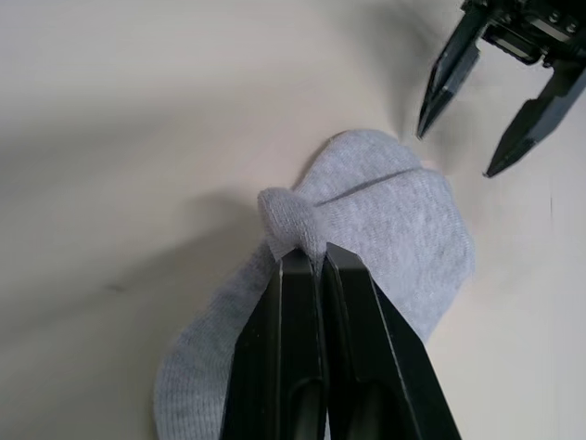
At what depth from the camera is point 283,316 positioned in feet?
0.214

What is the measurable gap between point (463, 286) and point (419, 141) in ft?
0.261

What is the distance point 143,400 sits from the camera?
0.087m

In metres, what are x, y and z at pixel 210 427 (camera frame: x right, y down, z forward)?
(-0.022, 0.054, 0.094)

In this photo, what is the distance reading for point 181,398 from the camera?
9.5cm

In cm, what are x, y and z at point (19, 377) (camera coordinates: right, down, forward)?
(-6.0, 3.5, 7.9)

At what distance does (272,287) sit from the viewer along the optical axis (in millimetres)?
73

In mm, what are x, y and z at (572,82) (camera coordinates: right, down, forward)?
(139, -69, 176)

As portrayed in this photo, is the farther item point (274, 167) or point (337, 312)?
point (274, 167)

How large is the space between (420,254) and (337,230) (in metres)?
0.047

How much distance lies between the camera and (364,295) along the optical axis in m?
0.070

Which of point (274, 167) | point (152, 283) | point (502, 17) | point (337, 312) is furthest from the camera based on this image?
point (502, 17)

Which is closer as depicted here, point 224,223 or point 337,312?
point 337,312

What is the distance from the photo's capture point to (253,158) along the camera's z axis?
0.130m

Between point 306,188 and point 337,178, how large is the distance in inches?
0.62

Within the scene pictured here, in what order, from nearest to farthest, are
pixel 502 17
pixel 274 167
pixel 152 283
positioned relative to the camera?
pixel 152 283 < pixel 274 167 < pixel 502 17

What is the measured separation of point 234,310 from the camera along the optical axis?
104mm

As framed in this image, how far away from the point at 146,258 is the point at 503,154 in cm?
18.2

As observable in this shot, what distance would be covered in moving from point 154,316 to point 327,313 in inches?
1.89

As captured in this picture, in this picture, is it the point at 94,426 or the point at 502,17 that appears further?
the point at 502,17

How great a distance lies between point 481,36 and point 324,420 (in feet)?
0.722

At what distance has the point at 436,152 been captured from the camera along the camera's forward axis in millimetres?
204

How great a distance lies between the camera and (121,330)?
90 mm
